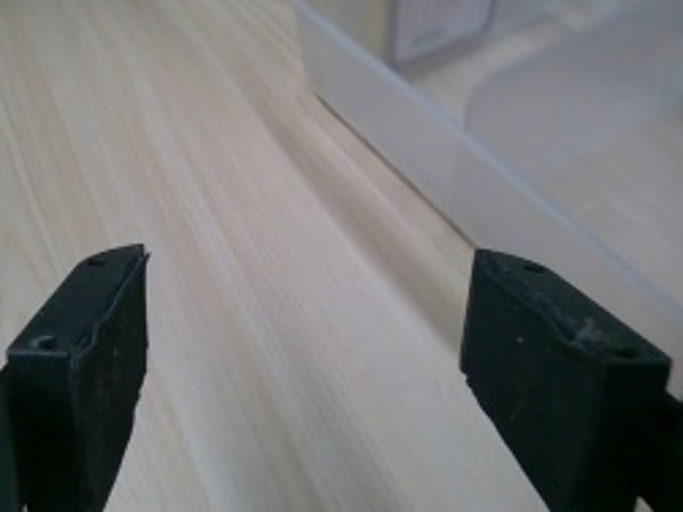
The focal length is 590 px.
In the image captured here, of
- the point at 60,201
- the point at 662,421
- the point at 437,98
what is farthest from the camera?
the point at 437,98

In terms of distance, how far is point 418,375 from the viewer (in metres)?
0.19

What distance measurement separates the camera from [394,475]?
0.563ft

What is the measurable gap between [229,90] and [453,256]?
0.432 ft

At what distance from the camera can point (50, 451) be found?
0.206 feet

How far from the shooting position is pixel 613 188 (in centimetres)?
23.5

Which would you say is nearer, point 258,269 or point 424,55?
point 258,269

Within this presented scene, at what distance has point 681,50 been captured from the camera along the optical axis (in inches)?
9.00

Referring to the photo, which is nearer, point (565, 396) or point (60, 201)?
point (565, 396)

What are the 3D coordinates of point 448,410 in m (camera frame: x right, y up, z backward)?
(0.031, -0.046, -0.183)

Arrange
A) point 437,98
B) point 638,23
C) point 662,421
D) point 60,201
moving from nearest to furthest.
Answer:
1. point 662,421
2. point 638,23
3. point 60,201
4. point 437,98

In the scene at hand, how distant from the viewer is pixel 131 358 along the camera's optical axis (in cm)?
8.2

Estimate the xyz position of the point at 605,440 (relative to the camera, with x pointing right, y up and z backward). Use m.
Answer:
(0.031, -0.022, -0.076)

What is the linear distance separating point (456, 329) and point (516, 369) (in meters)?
0.11

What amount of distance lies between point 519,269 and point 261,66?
21.9cm

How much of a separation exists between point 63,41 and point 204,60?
3.34 inches

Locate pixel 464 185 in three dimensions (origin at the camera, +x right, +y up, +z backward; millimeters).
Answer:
(38, 22, -192)

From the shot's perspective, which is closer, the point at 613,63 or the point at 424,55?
the point at 613,63

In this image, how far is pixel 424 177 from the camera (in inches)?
8.36

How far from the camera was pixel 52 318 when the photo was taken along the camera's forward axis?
68 millimetres

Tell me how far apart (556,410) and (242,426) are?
0.12m

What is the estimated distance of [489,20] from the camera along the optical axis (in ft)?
0.91
